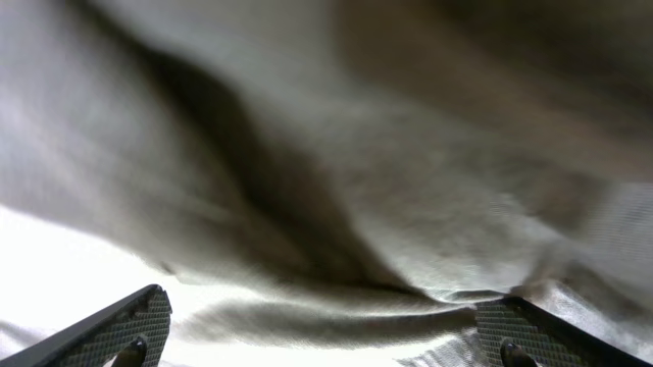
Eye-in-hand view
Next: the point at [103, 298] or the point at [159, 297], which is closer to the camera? That's the point at [159, 297].
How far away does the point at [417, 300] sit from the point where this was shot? 103 mm.
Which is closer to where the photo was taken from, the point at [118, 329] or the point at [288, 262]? Should be the point at [118, 329].
